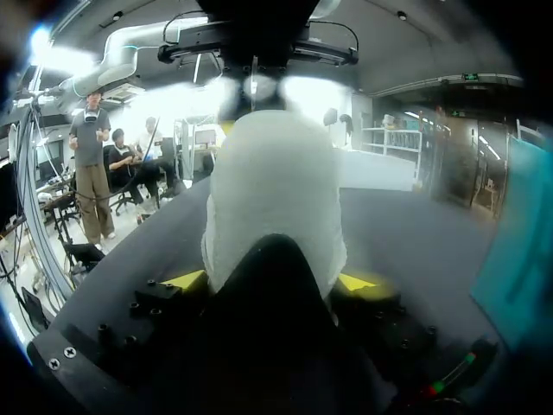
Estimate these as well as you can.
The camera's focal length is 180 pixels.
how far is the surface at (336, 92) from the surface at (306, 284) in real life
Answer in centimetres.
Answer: 521.5 centimetres
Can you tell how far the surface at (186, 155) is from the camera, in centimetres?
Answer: 195.0 centimetres
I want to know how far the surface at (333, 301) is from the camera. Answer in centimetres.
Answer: 8.7 centimetres
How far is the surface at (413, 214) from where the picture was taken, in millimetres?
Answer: 274 millimetres
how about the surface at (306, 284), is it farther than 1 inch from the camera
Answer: yep
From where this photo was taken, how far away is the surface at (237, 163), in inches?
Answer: 2.8 inches
